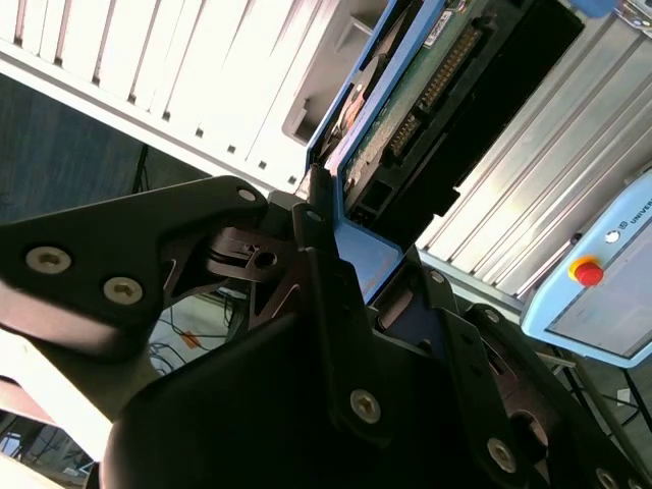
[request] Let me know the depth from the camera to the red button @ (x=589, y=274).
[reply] Roughly 19.0 inches.
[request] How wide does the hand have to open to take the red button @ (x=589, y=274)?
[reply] Roughly 1.1 inches.
